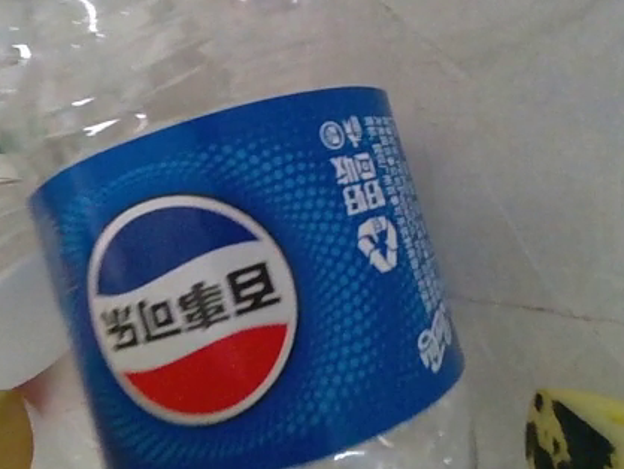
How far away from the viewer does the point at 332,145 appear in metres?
0.071

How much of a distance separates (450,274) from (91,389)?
68 millimetres

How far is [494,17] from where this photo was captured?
113 millimetres

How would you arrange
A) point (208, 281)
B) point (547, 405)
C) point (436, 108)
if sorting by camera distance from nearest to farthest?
point (208, 281) → point (547, 405) → point (436, 108)

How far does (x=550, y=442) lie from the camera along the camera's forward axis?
0.091 metres

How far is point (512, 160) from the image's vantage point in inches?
4.40

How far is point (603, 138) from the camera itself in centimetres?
10.7

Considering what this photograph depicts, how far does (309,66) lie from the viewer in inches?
4.89

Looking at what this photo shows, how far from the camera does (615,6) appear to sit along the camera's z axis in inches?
4.22

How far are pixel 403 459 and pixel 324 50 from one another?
3.30 inches

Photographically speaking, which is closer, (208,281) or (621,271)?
(208,281)

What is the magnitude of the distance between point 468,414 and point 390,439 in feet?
0.052

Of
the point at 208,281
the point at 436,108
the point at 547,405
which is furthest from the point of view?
the point at 436,108

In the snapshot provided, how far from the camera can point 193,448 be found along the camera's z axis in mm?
68

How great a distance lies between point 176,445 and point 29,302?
0.162 ft

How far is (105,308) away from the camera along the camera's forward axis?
0.231ft

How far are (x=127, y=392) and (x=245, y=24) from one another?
0.088m

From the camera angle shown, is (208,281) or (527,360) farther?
(527,360)

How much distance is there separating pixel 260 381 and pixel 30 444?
52 mm

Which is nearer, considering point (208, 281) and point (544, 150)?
point (208, 281)

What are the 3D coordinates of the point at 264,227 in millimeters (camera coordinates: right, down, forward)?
(-5, -1, 67)

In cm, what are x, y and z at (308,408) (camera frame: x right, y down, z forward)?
(-0.1, 1.9, 6.7)

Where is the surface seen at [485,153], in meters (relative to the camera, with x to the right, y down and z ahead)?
(0.033, -0.016, 0.113)
